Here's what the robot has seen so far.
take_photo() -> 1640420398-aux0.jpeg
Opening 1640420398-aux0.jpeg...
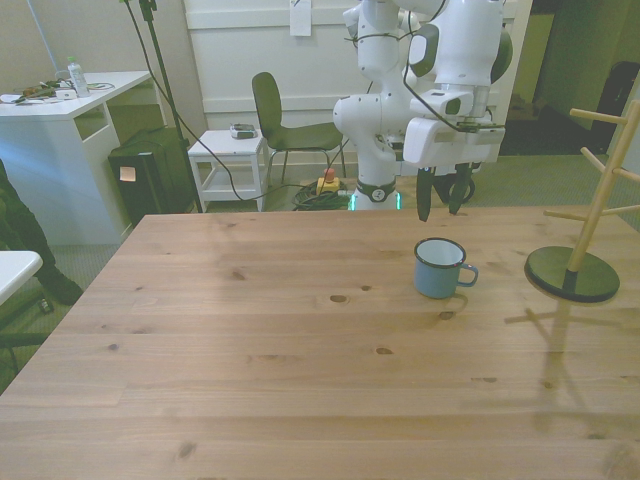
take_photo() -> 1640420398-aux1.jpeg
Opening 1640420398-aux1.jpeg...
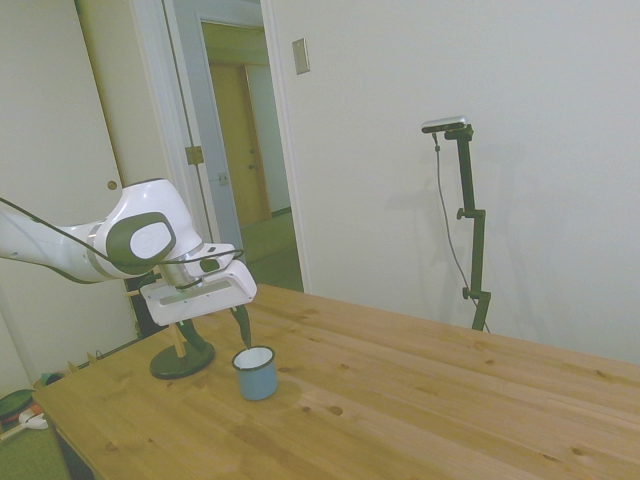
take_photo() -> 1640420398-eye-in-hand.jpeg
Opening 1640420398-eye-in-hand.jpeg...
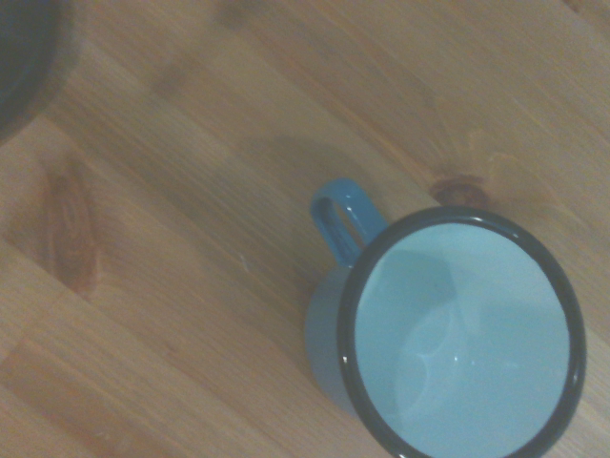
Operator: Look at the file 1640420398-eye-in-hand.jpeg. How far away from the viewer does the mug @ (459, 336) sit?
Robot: Approximately 266 millimetres.
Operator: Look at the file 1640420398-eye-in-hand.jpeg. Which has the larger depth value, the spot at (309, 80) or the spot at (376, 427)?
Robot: The spot at (309, 80).
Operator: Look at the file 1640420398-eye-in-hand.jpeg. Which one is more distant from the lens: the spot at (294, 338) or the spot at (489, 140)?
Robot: The spot at (489, 140).
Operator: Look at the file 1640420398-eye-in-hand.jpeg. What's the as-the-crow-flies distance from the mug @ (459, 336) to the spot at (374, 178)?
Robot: Approximately 84 millimetres.
